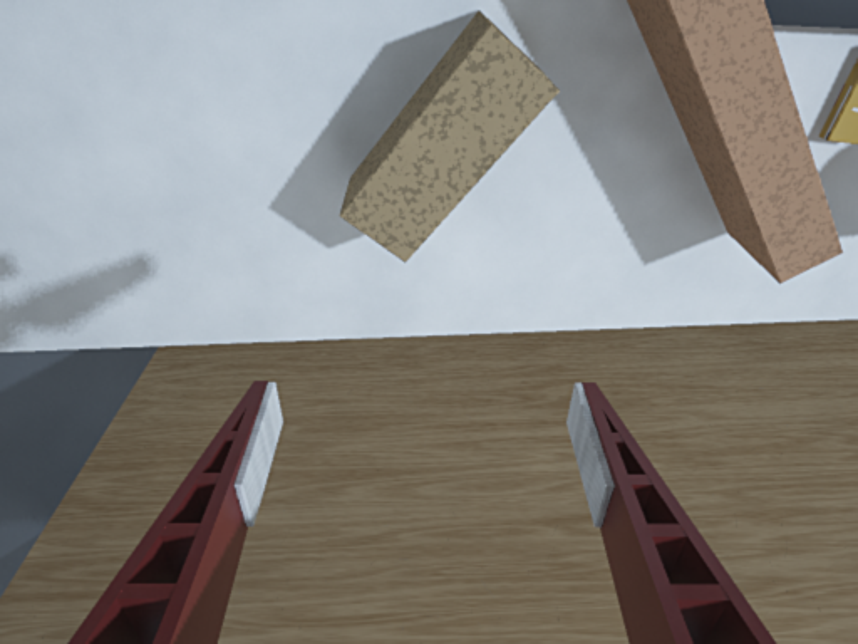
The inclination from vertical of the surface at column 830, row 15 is 90°.
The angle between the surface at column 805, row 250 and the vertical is 90°.
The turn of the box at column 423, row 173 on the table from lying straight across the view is 51°.
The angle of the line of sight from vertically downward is 34°.
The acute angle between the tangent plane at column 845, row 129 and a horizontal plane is 1°.
